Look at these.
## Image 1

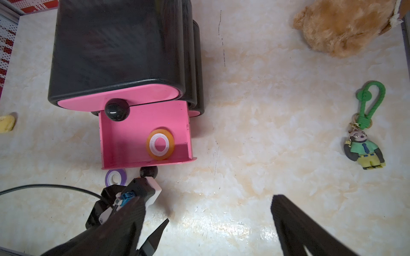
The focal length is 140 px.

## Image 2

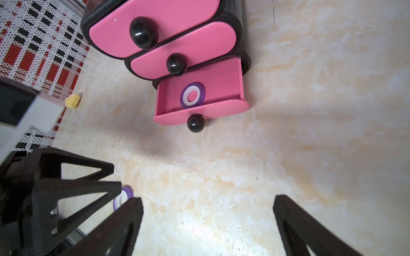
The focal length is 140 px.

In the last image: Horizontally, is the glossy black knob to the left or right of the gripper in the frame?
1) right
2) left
2)
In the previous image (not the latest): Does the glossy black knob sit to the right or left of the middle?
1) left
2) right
1)
